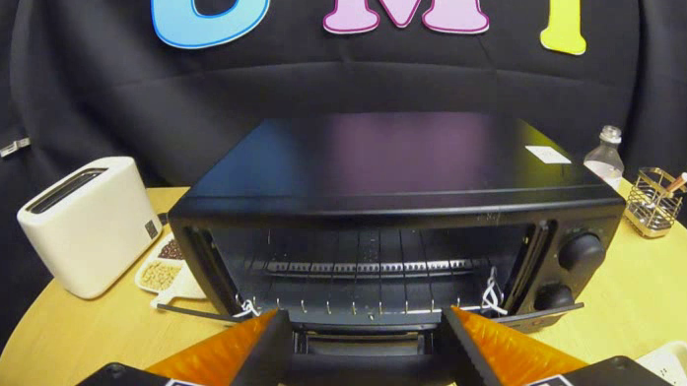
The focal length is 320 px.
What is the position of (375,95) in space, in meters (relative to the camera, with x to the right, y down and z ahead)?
(0.066, -0.240, 0.659)

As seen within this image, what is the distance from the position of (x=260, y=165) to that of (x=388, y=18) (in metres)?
0.508

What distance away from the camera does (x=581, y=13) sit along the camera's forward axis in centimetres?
51.6

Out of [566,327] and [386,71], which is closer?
[566,327]

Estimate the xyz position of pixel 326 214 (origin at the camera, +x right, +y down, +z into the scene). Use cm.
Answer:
(-1.0, 1.5, 19.9)

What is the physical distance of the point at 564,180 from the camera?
0.207m

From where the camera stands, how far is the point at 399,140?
31.1 cm

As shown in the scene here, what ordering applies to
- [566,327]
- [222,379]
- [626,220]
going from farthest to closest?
[626,220] → [566,327] → [222,379]

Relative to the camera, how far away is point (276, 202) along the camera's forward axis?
0.216 m

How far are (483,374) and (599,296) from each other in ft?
1.120

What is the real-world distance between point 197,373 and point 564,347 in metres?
0.339

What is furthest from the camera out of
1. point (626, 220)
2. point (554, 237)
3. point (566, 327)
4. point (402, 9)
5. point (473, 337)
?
point (402, 9)

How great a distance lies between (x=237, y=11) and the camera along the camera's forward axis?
547 millimetres

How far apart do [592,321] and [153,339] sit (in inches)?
20.20

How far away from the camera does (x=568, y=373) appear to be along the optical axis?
2.44 inches

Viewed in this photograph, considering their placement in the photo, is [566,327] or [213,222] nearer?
[213,222]

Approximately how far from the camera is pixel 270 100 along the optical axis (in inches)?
25.95

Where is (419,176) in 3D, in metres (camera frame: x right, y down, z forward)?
(0.056, -0.014, 0.233)

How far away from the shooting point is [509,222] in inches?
7.37

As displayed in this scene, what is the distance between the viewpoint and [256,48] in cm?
59.6

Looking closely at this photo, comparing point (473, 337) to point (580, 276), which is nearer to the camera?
point (473, 337)

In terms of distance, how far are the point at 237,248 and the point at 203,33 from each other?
57.4 cm

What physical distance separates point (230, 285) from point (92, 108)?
0.735 meters
